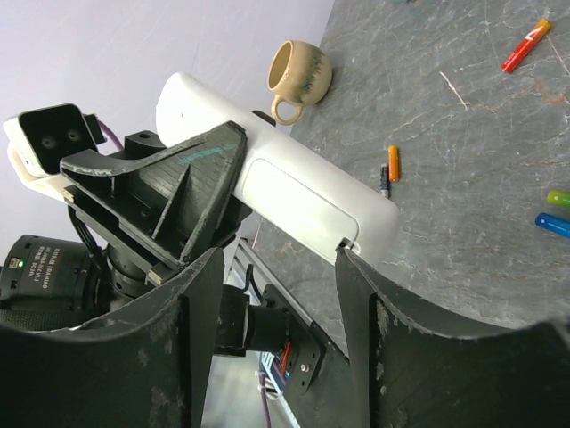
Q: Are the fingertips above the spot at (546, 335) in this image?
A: yes
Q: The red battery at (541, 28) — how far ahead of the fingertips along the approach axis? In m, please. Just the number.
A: 0.208
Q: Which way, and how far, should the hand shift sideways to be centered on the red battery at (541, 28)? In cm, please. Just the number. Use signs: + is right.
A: 21.3
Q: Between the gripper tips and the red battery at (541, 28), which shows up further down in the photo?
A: the gripper tips
